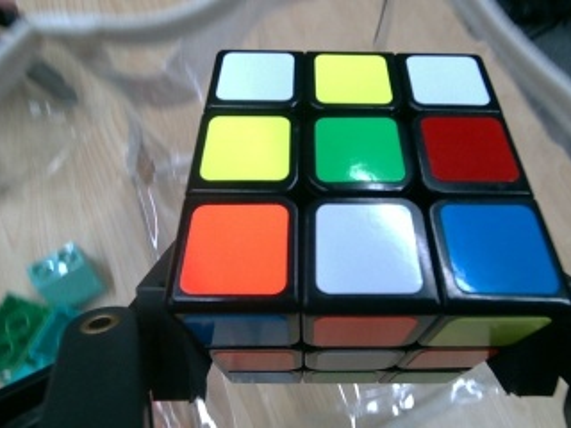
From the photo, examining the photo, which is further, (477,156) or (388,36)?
(388,36)

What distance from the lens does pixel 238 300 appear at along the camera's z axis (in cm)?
6.2

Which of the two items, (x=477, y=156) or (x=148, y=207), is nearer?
(x=477, y=156)

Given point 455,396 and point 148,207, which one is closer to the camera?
point 455,396

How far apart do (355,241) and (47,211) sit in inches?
11.84

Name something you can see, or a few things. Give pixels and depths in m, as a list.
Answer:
- cube (354, 179): 0.072 m

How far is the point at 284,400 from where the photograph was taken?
0.848 ft

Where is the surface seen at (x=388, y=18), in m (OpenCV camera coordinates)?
(0.111, -0.211, 0.412)

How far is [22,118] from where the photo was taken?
0.329m

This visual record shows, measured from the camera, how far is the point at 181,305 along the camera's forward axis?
0.062 meters

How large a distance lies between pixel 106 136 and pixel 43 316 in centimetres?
15.1

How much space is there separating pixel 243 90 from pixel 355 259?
0.148 ft

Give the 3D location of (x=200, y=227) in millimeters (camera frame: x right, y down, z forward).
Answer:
(-15, 2, 68)

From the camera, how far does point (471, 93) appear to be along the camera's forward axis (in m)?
0.082

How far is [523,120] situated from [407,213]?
1.270 feet

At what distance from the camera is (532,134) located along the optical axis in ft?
1.207

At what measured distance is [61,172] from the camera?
313 millimetres

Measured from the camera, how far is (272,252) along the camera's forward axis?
65 mm
